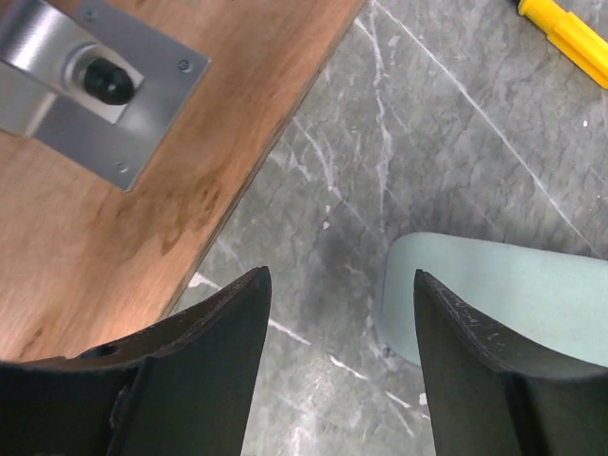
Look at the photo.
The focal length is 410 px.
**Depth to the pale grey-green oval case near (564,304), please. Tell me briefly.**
It's 19.5 centimeters away.

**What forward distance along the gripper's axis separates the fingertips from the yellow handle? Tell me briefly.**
That'd be 17.4 centimeters.

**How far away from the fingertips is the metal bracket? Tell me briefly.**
Estimated at 18.3 centimeters.

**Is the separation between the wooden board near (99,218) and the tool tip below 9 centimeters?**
no

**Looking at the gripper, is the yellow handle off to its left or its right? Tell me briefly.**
Hmm, right.

